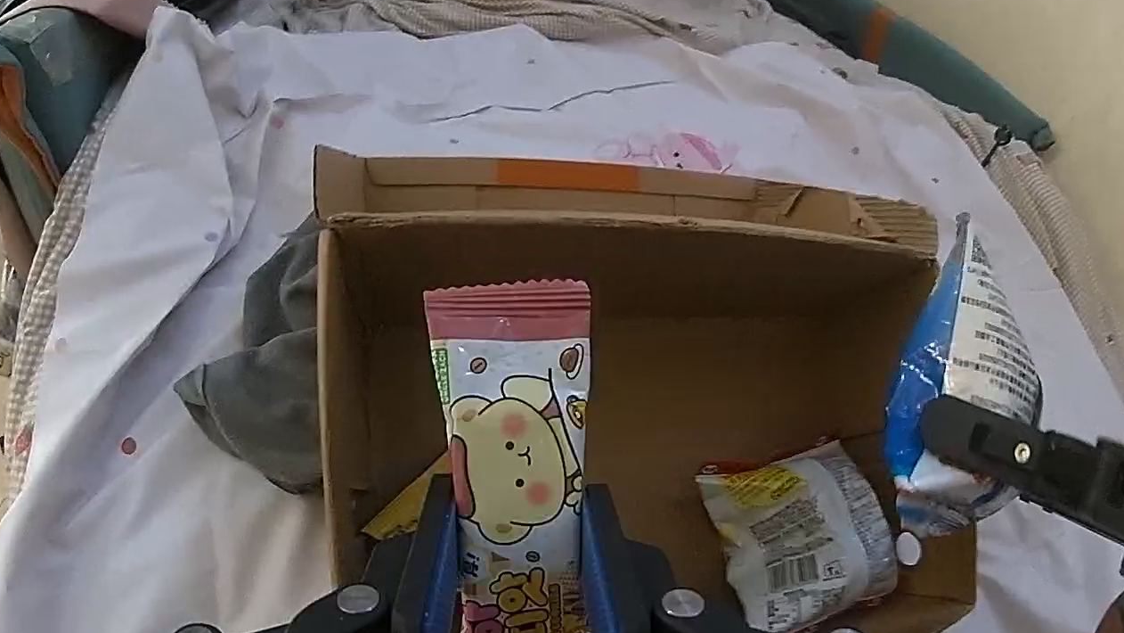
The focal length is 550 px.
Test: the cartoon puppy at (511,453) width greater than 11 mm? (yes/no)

yes

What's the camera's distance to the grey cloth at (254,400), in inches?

Roughly 10.0 in from the viewpoint.

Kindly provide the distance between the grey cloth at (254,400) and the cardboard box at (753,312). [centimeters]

That's roughly 26.9 cm.

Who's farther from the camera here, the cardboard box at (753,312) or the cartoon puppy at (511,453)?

The farther one is the cardboard box.

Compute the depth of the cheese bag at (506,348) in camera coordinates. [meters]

Roughly 0.113 m from the viewpoint.

